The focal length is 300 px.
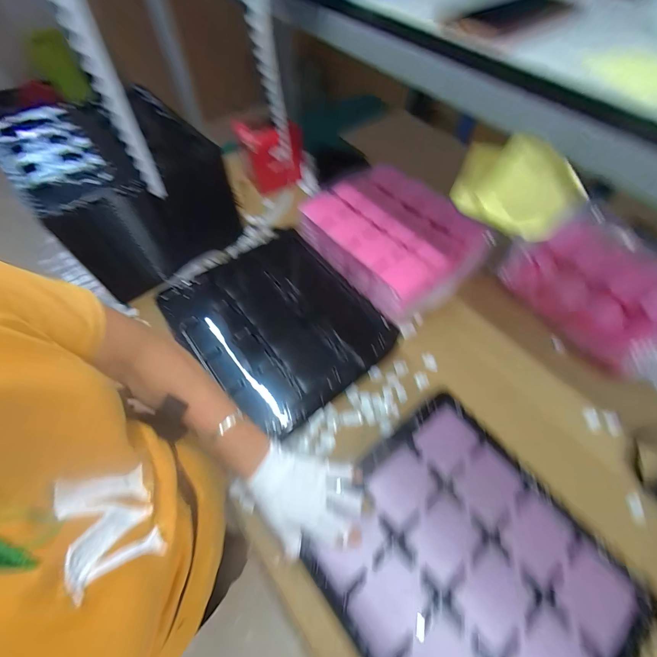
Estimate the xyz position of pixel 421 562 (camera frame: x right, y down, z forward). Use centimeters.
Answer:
(12.6, 31.8, 40.1)

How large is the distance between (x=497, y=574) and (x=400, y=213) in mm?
660

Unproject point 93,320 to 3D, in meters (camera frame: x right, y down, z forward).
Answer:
(-0.210, -0.007, 0.265)

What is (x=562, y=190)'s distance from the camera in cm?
26.8

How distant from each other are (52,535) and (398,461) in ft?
1.338

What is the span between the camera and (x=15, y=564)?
0.480 feet

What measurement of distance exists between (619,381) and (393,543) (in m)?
0.553

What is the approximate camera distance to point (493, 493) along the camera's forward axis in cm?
43.3

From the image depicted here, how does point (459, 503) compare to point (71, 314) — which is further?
point (459, 503)

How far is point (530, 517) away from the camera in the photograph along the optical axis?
0.414 m

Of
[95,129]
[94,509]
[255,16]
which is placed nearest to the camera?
[94,509]

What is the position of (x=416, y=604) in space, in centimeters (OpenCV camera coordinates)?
(11.3, 35.4, 38.0)

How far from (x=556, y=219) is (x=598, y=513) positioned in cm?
49.0

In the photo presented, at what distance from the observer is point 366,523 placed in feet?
1.395

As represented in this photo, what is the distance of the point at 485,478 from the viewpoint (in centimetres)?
44.3

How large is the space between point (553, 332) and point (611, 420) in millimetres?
197

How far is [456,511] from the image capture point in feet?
1.399

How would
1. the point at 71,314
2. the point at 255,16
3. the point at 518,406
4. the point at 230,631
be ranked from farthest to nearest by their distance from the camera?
the point at 230,631 → the point at 518,406 → the point at 255,16 → the point at 71,314

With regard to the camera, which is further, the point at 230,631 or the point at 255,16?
the point at 230,631

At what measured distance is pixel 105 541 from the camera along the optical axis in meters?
0.188

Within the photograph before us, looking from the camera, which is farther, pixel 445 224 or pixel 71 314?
pixel 445 224

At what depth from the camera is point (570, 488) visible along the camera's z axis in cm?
49.6

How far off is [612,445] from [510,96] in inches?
23.37
